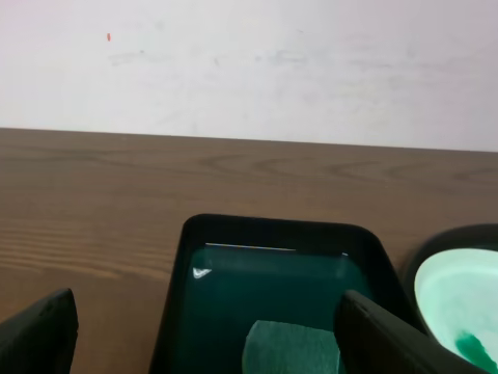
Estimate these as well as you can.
- Would you say the green sponge at (288, 348) is less than 10 cm from the gripper's fingertips?
- No
- How far away along the pointing direction is the white plate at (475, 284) from the gripper fingertips? Tell me briefly.
- Estimated 16.9 cm.
- The white plate sits on which side of the fingers, left or right? Tell me briefly.
- Right, that's it.
